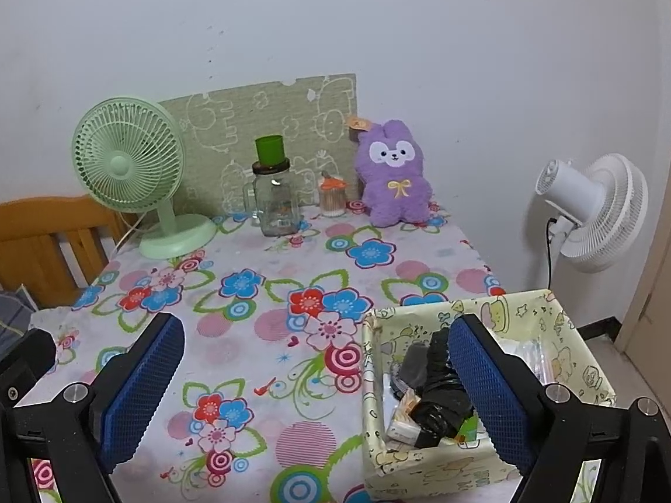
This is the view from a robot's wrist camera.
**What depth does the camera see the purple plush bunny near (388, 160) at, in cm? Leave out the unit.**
67.1

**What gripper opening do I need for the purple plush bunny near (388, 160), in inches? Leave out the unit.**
4.7

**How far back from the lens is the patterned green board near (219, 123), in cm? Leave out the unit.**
73.7

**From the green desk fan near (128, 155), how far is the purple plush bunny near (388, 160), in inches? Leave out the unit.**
18.4

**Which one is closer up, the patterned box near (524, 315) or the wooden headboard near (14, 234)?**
patterned box

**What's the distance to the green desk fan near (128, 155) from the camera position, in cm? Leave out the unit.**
52.6

